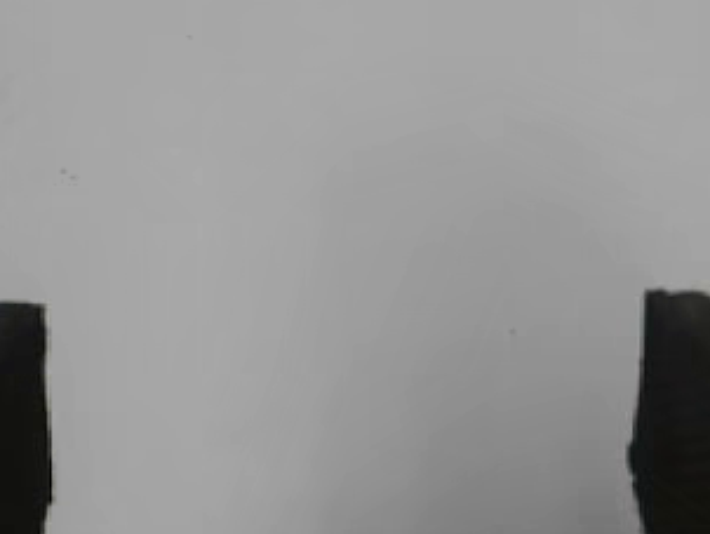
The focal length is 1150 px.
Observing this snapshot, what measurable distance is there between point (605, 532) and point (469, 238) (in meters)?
0.101

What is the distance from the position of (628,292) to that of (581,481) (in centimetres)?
6.4

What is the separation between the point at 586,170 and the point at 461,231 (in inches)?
1.96

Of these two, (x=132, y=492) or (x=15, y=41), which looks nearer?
(x=132, y=492)

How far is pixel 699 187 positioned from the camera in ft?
1.278

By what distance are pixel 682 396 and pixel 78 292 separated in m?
0.297

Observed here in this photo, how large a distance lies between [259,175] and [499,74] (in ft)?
0.313

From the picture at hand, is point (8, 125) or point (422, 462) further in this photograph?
point (8, 125)

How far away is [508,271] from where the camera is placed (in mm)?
377

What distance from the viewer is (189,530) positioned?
1.123ft

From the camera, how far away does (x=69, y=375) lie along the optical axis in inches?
14.41

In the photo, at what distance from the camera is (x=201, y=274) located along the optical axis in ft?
1.249

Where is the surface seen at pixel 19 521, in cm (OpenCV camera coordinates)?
(-3.2, 2.4, 11.3)

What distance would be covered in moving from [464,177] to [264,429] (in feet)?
0.359

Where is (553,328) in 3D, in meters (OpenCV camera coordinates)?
(0.063, 0.019, 0.367)

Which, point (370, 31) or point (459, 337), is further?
point (370, 31)

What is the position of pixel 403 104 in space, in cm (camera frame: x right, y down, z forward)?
(1.7, -5.8, 41.1)

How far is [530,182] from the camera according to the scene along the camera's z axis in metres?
0.393

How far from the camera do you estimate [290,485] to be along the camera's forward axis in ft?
1.140

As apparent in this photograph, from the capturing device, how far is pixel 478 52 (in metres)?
0.420

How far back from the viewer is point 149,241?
38.8 centimetres
